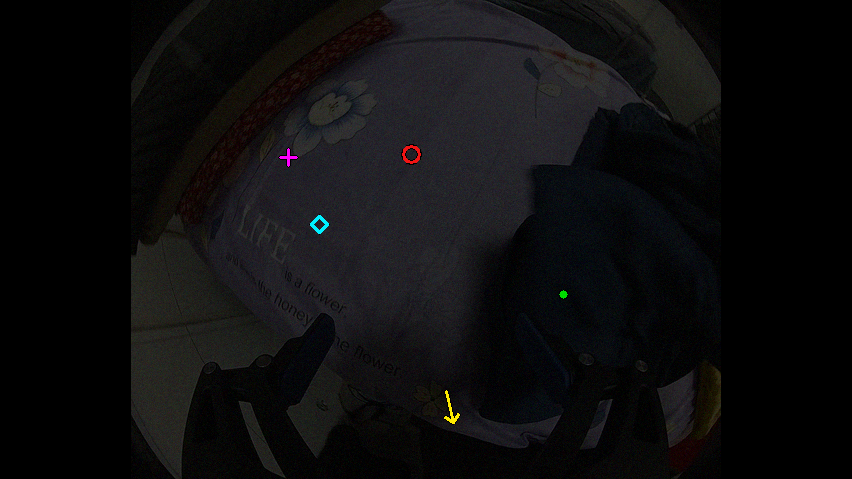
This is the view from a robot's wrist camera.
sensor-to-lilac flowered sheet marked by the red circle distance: 235 mm
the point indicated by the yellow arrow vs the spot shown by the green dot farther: The point indicated by the yellow arrow
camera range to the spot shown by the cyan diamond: 229 mm
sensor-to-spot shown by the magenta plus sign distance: 242 mm
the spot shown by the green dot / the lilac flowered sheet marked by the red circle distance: 203 mm
